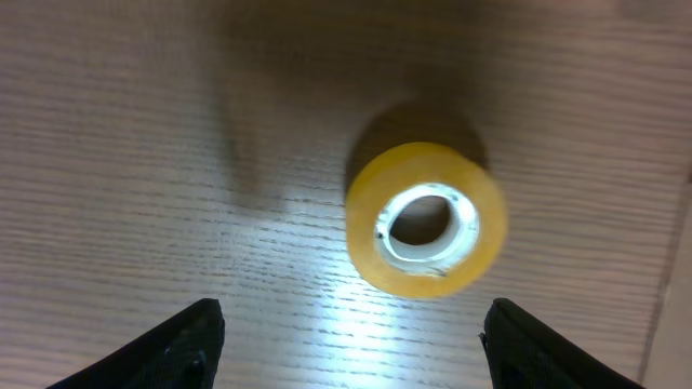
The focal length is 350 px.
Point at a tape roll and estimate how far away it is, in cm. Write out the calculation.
Location: (418, 171)
Edges: (346, 219), (506, 219)
Apparent size = 506 - 346 = 160 px
Real size ≈ 5.6 cm
Depth = focal length * real size / apparent size = 350 * 5.6 / 160 = 12.2 cm
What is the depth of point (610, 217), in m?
0.143
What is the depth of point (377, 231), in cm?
12.1
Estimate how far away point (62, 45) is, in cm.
11.5
